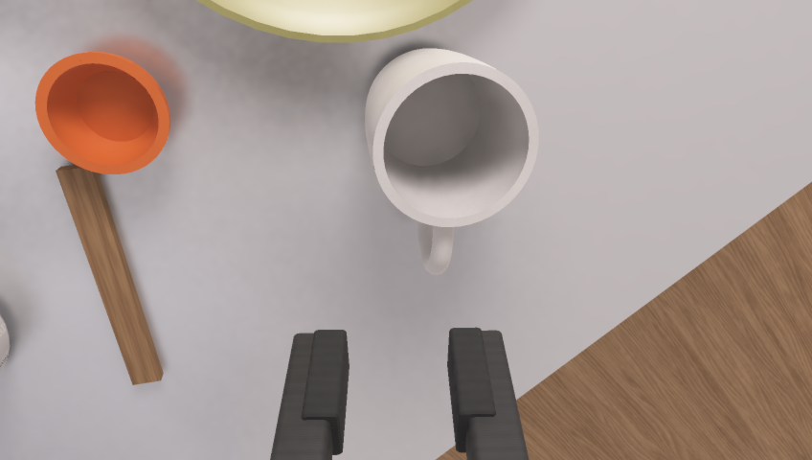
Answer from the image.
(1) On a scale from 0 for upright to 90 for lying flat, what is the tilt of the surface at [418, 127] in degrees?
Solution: 90 deg.
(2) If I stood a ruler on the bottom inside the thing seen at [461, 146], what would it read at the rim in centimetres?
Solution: 6.4 cm.
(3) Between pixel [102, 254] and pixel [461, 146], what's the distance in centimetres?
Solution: 19.7 cm.
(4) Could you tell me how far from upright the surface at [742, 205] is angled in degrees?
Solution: 90 deg.
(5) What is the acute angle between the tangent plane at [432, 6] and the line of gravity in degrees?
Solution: 56 deg.
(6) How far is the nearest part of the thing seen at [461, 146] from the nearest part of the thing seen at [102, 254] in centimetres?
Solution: 13.5 cm.
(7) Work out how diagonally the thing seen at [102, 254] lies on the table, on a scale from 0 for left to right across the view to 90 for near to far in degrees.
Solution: 86 deg.
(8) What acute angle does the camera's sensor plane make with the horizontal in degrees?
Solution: 27 deg.
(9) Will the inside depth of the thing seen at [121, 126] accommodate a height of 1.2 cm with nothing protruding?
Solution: Yep.
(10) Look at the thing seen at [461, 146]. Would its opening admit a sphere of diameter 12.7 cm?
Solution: Nope.
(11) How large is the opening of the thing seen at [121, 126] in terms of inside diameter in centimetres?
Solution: 4.6 cm.
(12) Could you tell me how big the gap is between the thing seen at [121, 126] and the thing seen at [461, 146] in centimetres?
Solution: 8.9 cm.
